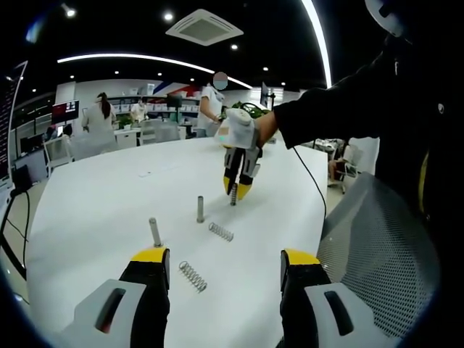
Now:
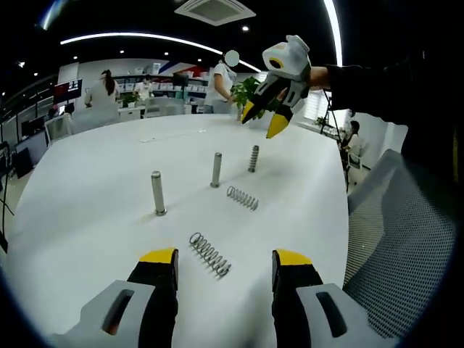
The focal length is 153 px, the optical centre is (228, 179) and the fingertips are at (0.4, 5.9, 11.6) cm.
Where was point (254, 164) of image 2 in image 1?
[235, 199]
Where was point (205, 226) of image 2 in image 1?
[191, 255]
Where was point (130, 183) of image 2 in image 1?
[129, 217]
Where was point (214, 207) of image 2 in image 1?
[199, 240]
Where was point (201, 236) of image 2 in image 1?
[187, 264]
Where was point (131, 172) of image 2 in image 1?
[129, 206]
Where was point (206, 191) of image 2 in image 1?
[193, 225]
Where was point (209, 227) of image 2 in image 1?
[194, 256]
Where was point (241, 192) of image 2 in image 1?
[220, 227]
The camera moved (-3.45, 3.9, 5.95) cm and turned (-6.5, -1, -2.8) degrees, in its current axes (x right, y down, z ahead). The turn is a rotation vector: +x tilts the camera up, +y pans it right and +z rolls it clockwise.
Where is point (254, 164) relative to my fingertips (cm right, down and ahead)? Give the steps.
In image 1: (235, 199)
Lens distortion: small
With the camera's turn undone = (235, 199) rotated by (6.5, 1, 2.8) degrees = (237, 182)
Parallax in y = 182 - 164 = 18 px
Pixels from centre = 182 - 179 = 3 px
Depth = (focal length * move down - pixels from centre * move ahead) / parallax = (153 * 3.9 - 3 * 5.95) / 18 = (596.7 - 17.85) / 18 = 578.85 / 18 = 32.2 cm
Right of the camera ~ 5.7 cm
Down from the camera ~ -3.1 cm
Offset = (right, down, depth) - fingertips = (5.7, -3.1, 32.2) - (0.4, 5.9, 11.6) = (5.3, -9.0, 20.6) cm
Is that point where the fingertips would close? no
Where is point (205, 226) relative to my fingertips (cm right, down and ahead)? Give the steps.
In image 1: (191, 255)
Lens distortion: too large to triangulate
Depth by eye ~ 18.1 cm
Right of the camera ~ -2.8 cm
Down from the camera ~ 5.8 cm
Offset = (right, down, depth) - fingertips = (-2.8, 5.8, 18.1) - (0.4, 5.9, 11.6) = (-3.2, -0.1, 6.5) cm
Is that point where the fingertips would close? no
